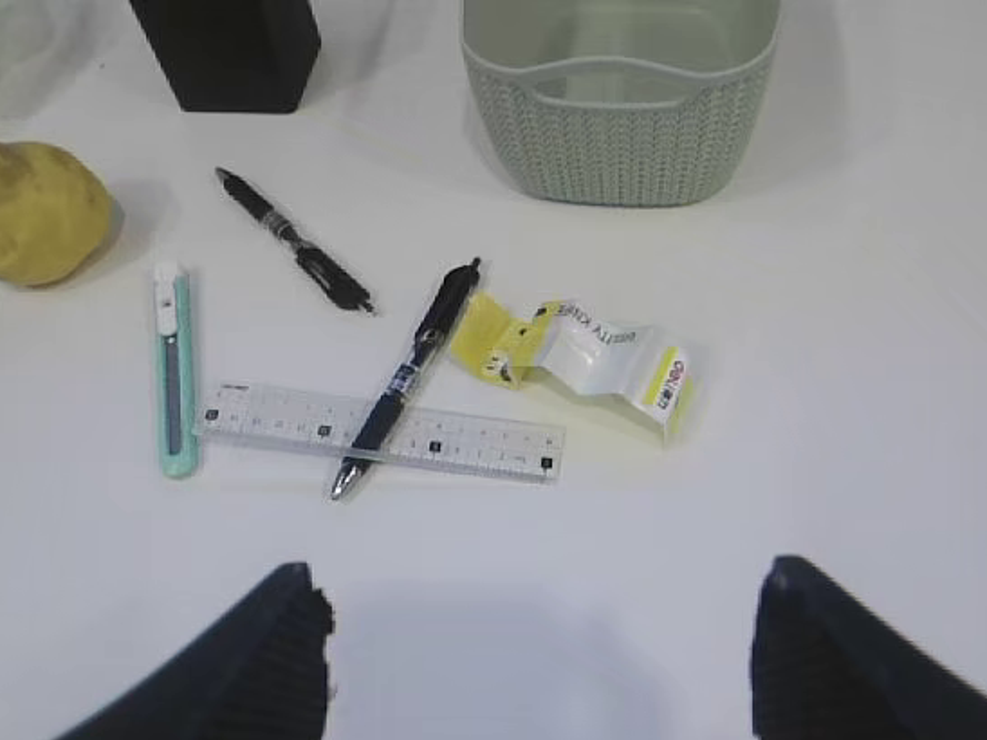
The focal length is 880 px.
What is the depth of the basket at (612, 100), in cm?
42.3
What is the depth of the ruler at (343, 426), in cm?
39.2
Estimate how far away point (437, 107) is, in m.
0.53
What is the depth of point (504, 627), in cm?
35.4
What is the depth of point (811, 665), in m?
0.10
